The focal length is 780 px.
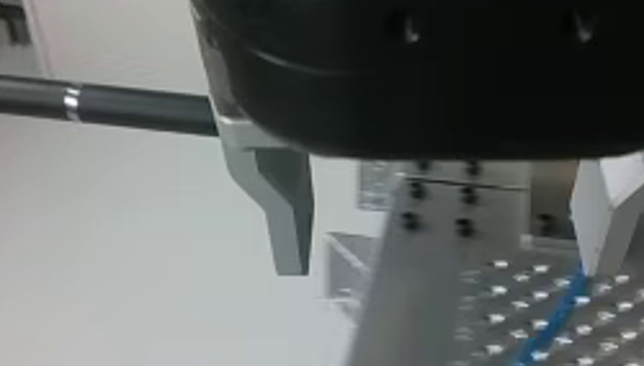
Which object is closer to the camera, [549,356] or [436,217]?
[549,356]

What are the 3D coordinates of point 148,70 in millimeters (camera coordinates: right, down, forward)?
(-401, -259, 1879)

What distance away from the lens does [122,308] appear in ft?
4.169

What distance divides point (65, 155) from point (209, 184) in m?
0.337

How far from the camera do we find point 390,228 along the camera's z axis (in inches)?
16.50

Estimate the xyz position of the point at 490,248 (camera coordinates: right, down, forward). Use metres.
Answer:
(0.088, 0.034, 0.403)

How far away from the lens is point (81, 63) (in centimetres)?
190.8

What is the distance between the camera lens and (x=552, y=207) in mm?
422

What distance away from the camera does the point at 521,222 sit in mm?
419

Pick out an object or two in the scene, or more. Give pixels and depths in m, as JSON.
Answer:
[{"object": "dark rod", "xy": [14, 94], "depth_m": 0.614}]

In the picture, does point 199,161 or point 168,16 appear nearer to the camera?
point 199,161

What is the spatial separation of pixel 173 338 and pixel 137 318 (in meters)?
0.091

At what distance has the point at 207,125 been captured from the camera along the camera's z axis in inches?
23.22

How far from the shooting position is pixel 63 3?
1.825m

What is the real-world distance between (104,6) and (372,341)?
160.6 centimetres

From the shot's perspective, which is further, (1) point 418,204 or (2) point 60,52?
(2) point 60,52

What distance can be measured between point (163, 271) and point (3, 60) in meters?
1.014

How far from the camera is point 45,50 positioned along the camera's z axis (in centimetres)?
190.6
